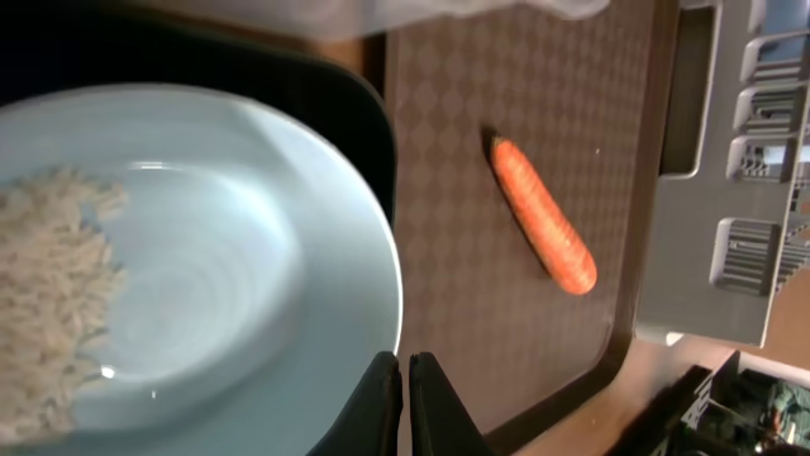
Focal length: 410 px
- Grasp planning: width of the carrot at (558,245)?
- Around 2.2cm
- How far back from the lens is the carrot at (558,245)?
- Around 24.3cm
